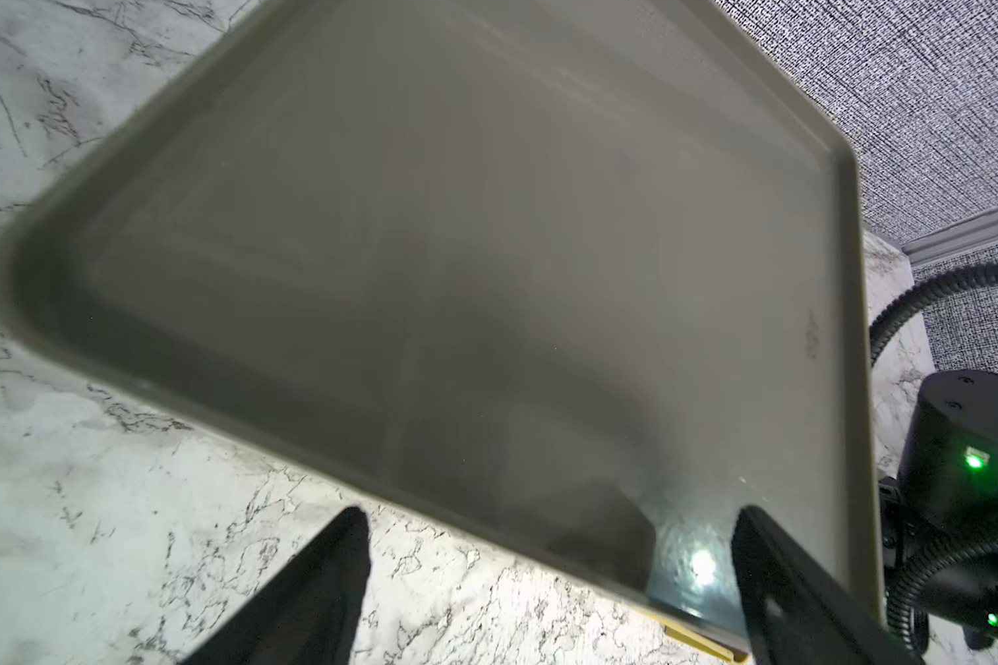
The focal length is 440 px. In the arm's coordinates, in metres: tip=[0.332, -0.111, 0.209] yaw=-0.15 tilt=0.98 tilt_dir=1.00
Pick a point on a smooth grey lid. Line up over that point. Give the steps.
Smooth grey lid: at (461, 243)
Spot straight below the gripper: (532, 522)
Error right in the picture ≈ -0.022 m
Error up in the picture ≈ 0.057 m
Picture right, in the arm's axes = (cos(yaw), sin(yaw)) = (cos(-0.15), sin(-0.15)) = (0.989, -0.149)
Picture up, in the arm's axes = (-sin(yaw), cos(yaw)) = (0.149, 0.989)
Move = error right × picture right + error up × picture up = -0.022 × (0.989, -0.149) + 0.057 × (0.149, 0.989) = (-0.013, 0.060) m
Target = tip + move = (0.332, -0.111) + (-0.013, 0.060) = (0.319, -0.051) m
Distance to move = √((-0.013)² + 0.060²) = 0.061 m
Already lined up (within 0.02 m)? 0.061 ≥ 0.02, so no
